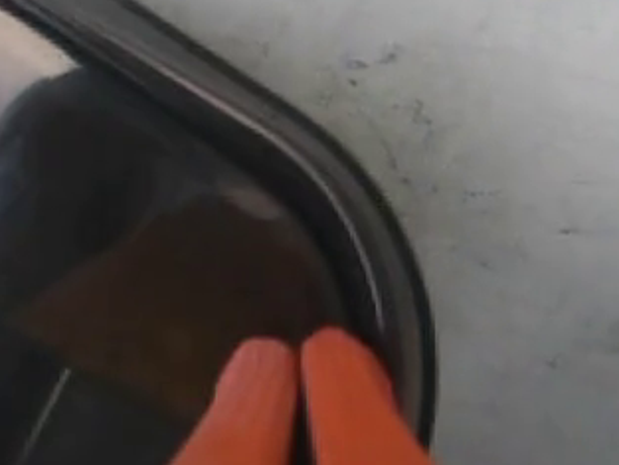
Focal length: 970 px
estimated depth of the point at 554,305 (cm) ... 17
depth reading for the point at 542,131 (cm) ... 17
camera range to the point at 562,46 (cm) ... 17
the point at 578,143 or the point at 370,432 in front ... point at 370,432
